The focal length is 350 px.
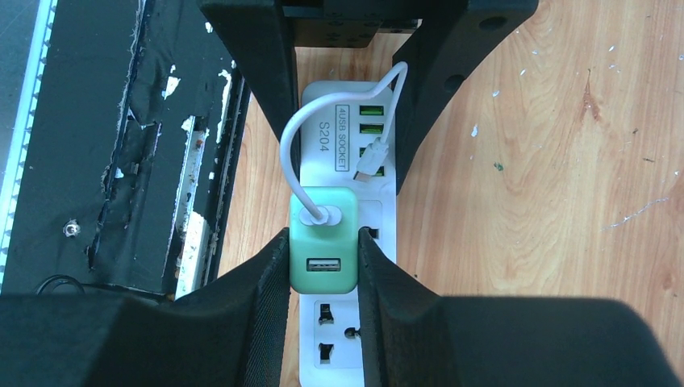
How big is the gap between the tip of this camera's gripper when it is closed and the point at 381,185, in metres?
0.044

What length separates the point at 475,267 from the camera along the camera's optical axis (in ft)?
0.665

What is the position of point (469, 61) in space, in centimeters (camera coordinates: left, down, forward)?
(-4.6, -4.5, 12.0)

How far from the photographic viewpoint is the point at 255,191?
209 millimetres

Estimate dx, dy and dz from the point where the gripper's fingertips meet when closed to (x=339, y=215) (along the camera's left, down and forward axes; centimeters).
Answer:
(-0.6, -1.1, -2.4)

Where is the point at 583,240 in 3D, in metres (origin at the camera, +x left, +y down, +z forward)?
(-0.144, 0.029, 0.202)

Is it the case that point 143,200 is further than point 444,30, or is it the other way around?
point 143,200

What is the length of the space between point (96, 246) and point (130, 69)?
109mm

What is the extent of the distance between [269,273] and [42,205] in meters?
0.195

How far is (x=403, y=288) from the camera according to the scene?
3.38 inches

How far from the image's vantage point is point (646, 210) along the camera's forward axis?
0.201 m

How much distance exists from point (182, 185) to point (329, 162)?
9.9 centimetres

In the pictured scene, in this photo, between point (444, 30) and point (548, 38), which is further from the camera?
point (548, 38)

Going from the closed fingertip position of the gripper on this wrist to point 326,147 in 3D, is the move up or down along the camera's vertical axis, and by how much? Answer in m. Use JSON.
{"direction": "up", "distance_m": 0.041}

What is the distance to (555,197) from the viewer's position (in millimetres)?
203

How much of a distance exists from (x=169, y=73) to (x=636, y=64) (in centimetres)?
28.2

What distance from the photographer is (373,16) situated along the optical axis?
133 millimetres

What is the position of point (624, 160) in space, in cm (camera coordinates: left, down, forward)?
(-16.9, -1.9, 20.3)

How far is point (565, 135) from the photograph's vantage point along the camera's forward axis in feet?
0.671

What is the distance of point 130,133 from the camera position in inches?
8.29

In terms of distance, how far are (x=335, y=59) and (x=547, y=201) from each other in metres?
0.152

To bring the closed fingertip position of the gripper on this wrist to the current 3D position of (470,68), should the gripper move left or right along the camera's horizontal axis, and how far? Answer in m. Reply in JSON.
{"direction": "right", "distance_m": 0.054}

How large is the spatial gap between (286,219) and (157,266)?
0.275ft

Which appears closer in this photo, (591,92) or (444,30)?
(444,30)

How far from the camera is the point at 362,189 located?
6.85 inches
